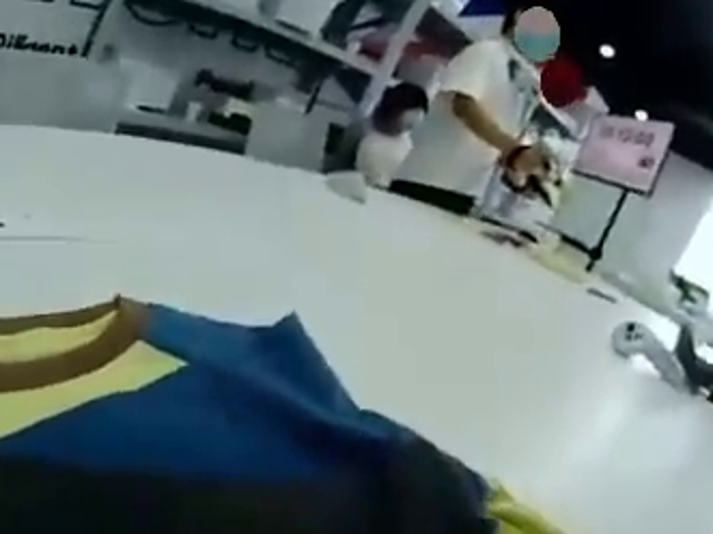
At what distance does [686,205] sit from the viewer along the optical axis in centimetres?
407.7

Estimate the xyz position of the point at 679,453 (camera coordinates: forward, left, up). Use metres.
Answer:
(0.303, -0.281, -0.157)

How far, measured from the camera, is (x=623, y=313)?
1011mm

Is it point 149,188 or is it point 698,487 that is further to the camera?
point 149,188

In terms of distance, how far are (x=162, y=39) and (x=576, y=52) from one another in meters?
3.927

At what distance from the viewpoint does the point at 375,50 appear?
2693 mm

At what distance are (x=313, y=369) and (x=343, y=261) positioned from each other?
25.5cm

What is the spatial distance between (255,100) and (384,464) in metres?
2.894

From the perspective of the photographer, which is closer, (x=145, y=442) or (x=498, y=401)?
(x=145, y=442)

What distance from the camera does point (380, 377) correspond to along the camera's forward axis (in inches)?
10.59

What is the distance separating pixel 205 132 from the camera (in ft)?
6.634

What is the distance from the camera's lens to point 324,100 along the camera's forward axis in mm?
3063

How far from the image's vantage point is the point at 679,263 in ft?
13.193

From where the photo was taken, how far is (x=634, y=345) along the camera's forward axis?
0.565 metres

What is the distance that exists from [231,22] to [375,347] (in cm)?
232.8

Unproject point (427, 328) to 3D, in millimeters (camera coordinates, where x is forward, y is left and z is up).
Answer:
(383, -60, -52)

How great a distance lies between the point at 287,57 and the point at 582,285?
2.403 m

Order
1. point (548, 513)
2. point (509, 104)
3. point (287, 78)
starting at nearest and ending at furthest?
point (548, 513), point (509, 104), point (287, 78)

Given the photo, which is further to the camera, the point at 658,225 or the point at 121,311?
the point at 658,225

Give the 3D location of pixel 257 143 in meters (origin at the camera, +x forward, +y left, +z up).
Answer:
(2.037, 0.474, 0.576)

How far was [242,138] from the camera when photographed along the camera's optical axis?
2122mm

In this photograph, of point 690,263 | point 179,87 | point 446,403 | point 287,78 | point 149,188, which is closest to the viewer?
point 446,403

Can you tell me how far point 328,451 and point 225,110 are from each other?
248.0cm
